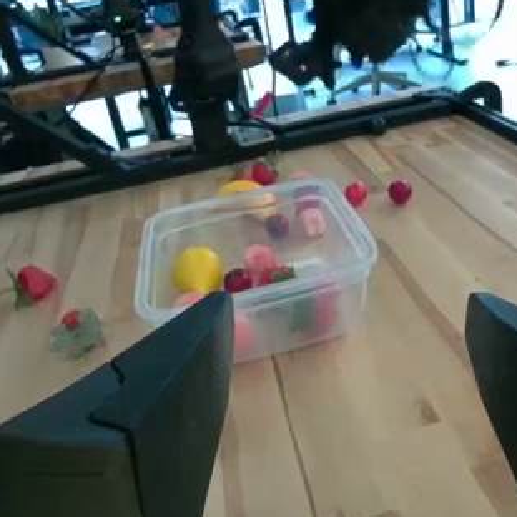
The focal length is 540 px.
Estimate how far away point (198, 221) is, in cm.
47.3
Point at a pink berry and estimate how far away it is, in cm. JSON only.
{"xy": [399, 188], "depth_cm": 57.5}
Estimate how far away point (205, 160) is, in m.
0.759
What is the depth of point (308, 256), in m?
0.507
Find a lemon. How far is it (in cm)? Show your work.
Position in the image: (200, 266)
Edges: (173, 270), (221, 270)
Size in pixels = 221 - 173 = 48 px
Physical size ~ 3.9 cm
Distance = focal length * physical size / size in pixels = 540 * 3.9 / 48 = 43.9 cm
